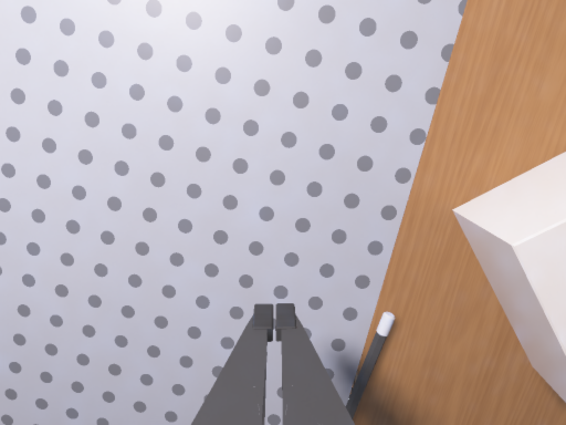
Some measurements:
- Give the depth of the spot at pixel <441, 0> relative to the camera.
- 20.3 centimetres
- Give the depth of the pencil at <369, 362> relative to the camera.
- 24.3 centimetres
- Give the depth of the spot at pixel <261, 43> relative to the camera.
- 21.4 centimetres
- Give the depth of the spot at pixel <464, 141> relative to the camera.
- 21.6 centimetres
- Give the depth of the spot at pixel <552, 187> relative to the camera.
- 18.4 centimetres
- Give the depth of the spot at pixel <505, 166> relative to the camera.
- 21.8 centimetres
